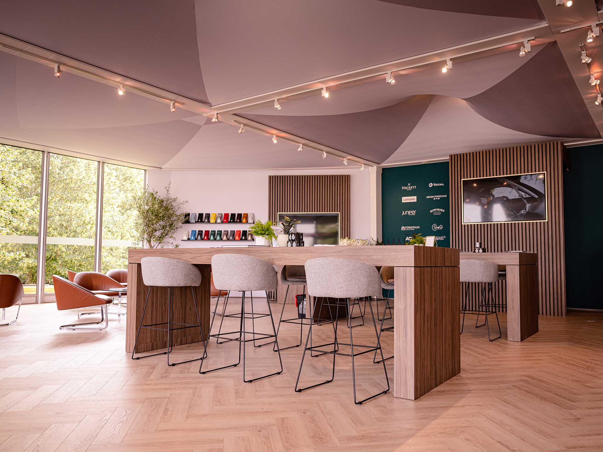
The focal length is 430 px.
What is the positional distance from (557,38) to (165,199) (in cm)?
832

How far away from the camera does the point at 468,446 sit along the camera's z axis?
213cm

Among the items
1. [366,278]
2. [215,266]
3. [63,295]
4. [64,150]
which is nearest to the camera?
[366,278]

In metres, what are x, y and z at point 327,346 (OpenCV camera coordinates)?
(0.27, 1.22, 4.38)

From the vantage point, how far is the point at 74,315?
23.8 ft

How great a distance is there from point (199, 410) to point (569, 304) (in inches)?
303

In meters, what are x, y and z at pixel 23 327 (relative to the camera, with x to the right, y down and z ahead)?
(-3.78, 1.38, 6.03)

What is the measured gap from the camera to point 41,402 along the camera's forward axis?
2852 mm

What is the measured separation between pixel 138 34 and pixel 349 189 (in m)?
6.34

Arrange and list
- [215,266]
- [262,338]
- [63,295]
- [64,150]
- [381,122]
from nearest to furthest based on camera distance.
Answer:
[215,266]
[262,338]
[63,295]
[381,122]
[64,150]

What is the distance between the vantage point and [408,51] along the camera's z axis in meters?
4.48

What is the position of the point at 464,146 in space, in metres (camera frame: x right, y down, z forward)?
(3.09, -1.51, 8.11)

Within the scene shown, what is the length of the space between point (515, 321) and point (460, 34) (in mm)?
3153

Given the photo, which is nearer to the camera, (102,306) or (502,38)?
(502,38)

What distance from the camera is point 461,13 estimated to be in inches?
148

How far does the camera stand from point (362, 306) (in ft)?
26.7

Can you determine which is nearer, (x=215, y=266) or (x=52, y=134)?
(x=215, y=266)

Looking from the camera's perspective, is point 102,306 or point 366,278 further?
point 102,306

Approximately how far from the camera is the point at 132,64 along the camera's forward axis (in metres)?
4.95

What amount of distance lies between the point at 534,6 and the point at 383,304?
6.20m

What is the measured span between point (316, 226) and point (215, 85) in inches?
194

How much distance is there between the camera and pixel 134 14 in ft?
13.0

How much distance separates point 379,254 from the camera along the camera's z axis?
3.00 metres
